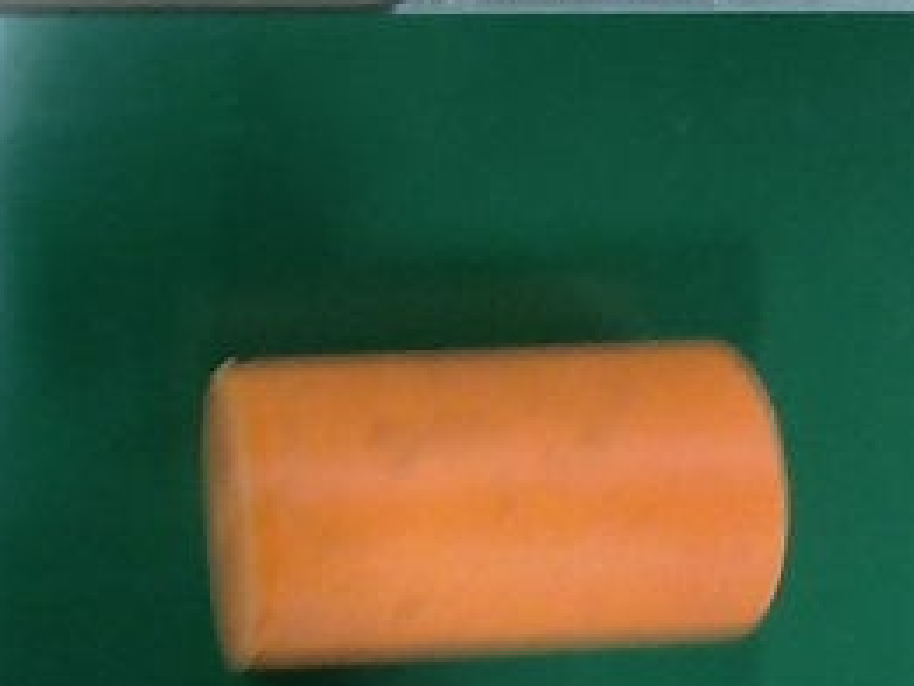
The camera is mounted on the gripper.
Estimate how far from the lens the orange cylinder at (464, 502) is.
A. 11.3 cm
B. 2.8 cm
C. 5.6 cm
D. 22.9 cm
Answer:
D
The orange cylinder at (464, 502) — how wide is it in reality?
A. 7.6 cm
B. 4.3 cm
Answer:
B
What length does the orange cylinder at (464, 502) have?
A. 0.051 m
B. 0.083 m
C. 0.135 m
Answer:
B
